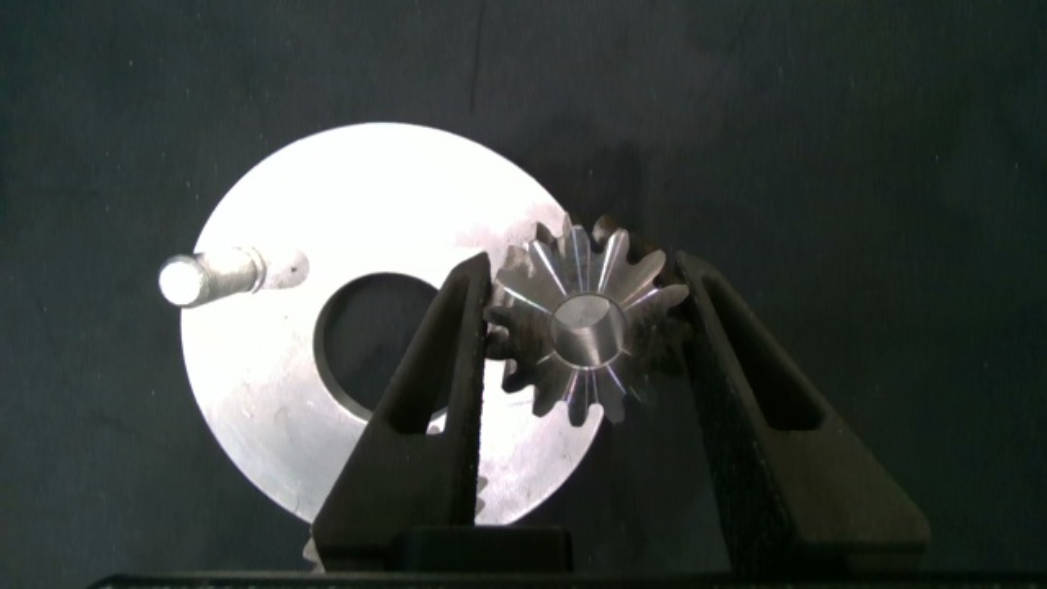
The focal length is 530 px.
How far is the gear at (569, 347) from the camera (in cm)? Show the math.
True span ≈ 3.7 cm
Edge pixels: (547, 411), (609, 237)
Span in pixels = √((609 - 547)² + (411 - 237)²) = 185 px
Depth = focal length × true span / span in pixels = 530 × 3.7 / 185 = 10.6 cm
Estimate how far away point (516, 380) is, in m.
0.11
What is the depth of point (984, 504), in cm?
17.1
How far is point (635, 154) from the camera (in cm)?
15.7
